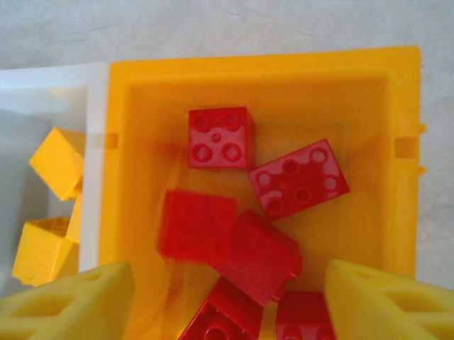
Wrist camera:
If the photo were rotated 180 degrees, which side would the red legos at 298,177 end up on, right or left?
left

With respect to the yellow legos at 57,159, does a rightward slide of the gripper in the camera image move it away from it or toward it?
away from it

